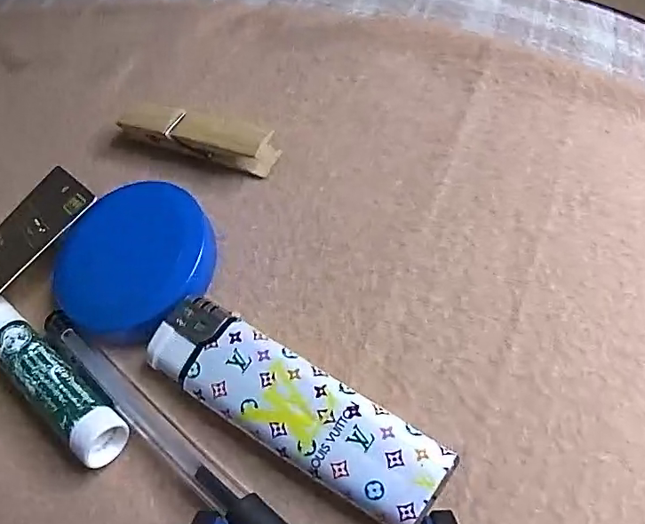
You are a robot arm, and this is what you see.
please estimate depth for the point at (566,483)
Estimated at 11.8 centimetres.
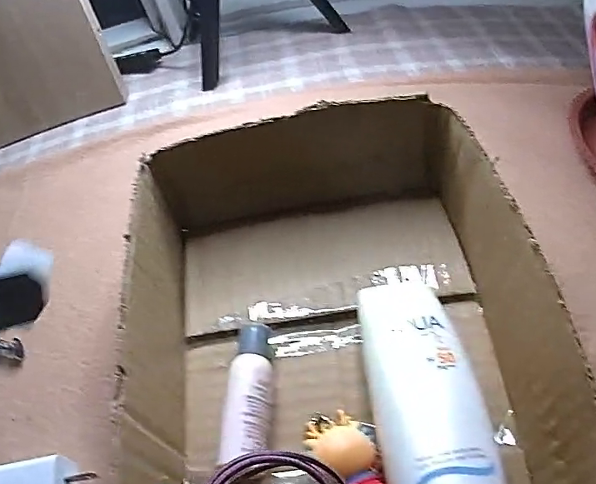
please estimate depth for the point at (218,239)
Estimated at 30.3 centimetres.
